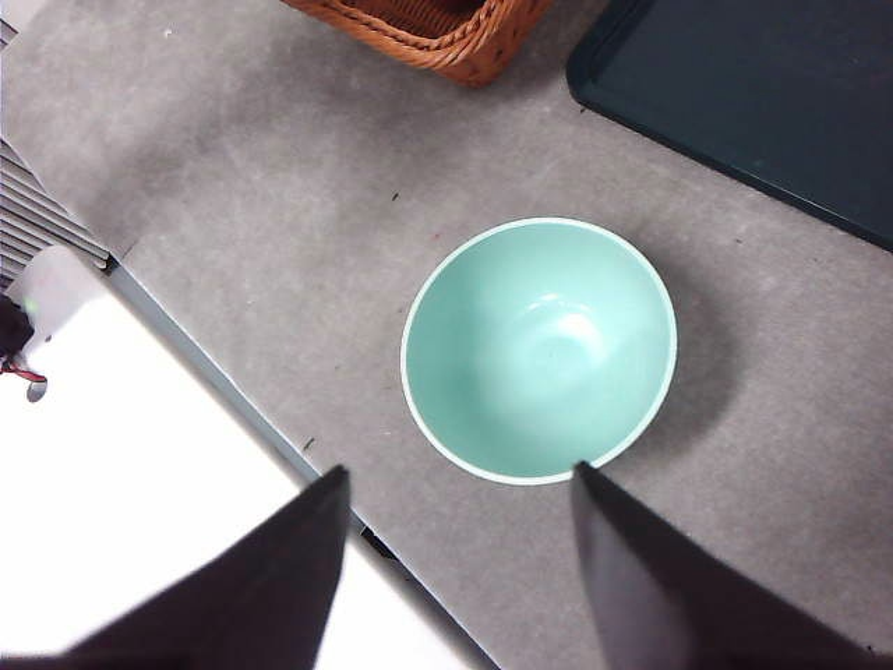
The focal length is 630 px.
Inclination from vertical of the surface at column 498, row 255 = 29 deg
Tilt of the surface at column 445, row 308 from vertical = 18 deg
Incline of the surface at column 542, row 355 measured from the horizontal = 4 deg
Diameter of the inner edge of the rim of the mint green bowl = 114mm
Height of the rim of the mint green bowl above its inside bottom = 55mm
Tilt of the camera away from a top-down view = 28 deg
